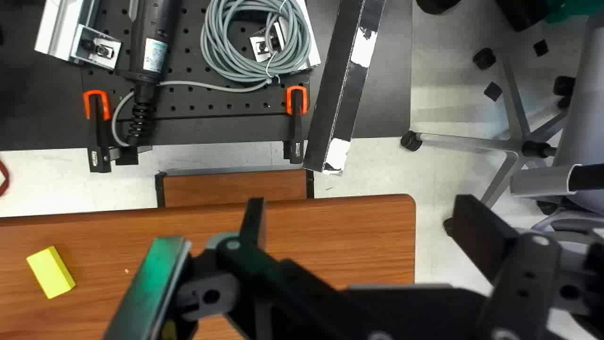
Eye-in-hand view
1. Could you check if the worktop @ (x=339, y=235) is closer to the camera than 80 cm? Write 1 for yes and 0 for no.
1
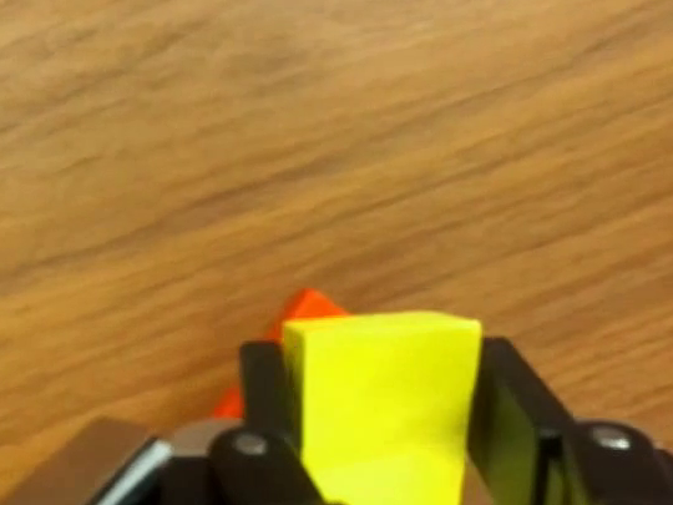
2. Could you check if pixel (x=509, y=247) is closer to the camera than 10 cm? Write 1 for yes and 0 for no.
0
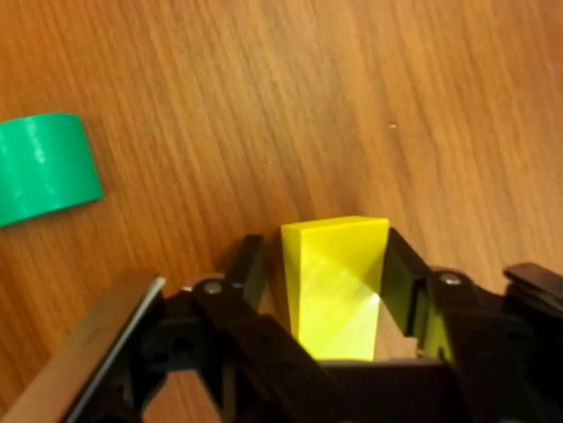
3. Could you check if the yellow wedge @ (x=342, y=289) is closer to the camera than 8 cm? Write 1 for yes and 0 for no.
0
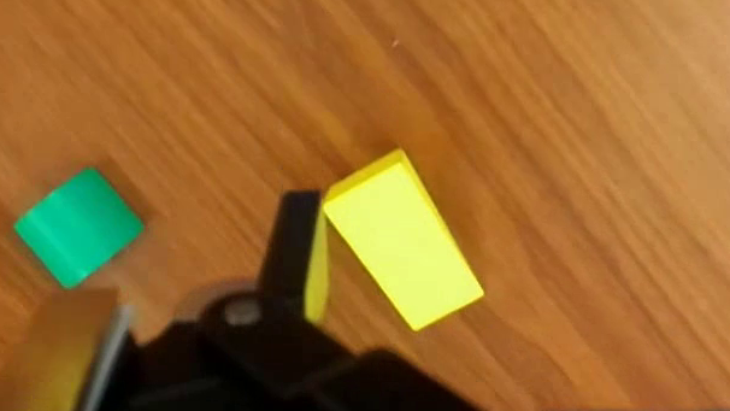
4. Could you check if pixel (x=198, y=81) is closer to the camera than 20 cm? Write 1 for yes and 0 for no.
0
